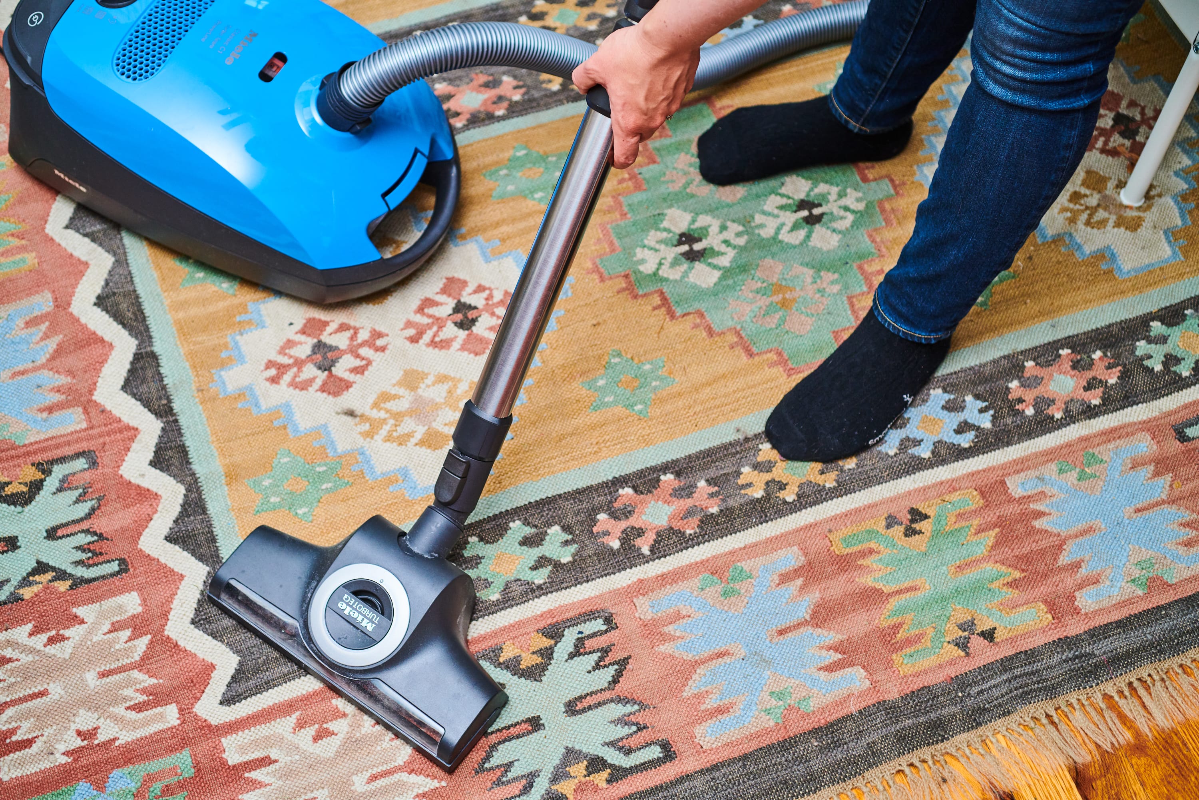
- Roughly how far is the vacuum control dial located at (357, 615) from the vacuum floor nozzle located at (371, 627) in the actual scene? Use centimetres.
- ~1.5 cm
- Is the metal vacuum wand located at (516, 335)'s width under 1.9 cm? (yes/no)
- No
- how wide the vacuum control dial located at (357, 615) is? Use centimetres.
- ~9.0 cm
